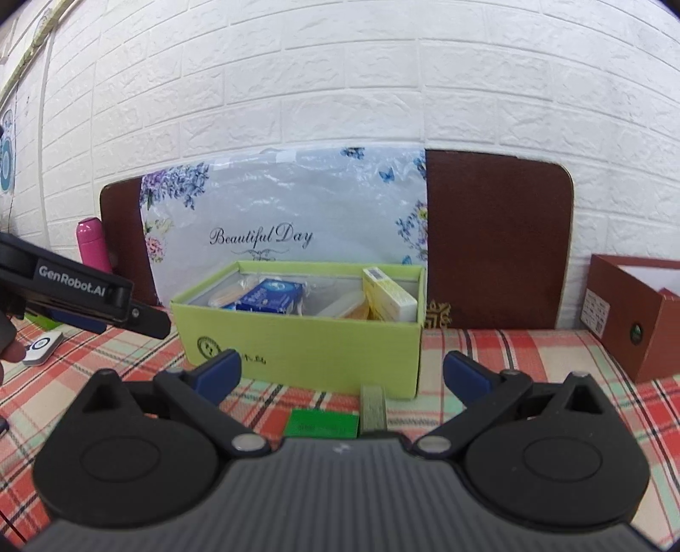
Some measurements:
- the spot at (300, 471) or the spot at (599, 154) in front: The spot at (300, 471).
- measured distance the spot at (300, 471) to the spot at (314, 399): 273mm.
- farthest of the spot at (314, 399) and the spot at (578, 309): The spot at (578, 309).
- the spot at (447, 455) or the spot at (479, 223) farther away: The spot at (479, 223).
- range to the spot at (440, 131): 379mm.
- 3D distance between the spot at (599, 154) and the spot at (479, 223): 239mm.
